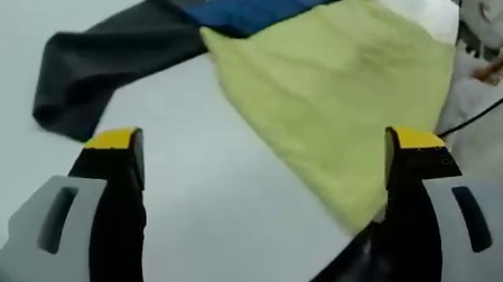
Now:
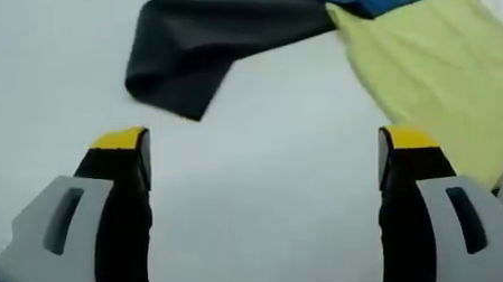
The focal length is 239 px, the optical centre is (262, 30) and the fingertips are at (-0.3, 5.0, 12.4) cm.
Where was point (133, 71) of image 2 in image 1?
[38, 103]
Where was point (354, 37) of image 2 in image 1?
[224, 58]
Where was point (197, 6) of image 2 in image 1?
[87, 40]
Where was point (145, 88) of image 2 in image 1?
[47, 118]
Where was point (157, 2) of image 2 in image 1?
[56, 39]
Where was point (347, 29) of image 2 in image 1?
[217, 51]
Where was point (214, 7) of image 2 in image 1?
[101, 40]
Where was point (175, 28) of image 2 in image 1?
[69, 62]
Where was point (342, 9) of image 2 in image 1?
[214, 32]
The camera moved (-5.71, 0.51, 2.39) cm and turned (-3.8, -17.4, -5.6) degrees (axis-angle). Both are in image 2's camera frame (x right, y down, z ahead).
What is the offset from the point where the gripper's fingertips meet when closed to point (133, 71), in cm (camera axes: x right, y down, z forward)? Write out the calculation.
Same point in image 1: (38, 103)
Lens distortion: too large to triangulate
Estimated depth: about 18.1 cm
Right of the camera: about -11.0 cm
Down from the camera: about 3.4 cm
Offset = (right, down, depth) - fingertips = (-11.0, 3.4, 18.1) - (-0.3, 5.0, 12.4) = (-10.7, -1.6, 5.7) cm
Between the fingers? no
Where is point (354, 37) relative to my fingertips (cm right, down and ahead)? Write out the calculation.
Same point in image 1: (224, 58)
Lens distortion: too large to triangulate
Estimated depth: about 22.7 cm
Right of the camera: about 9.3 cm
Down from the camera: about 0.7 cm
Offset = (right, down, depth) - fingertips = (9.3, 0.7, 22.7) - (-0.3, 5.0, 12.4) = (9.6, -4.3, 10.3) cm
Between the fingers? no
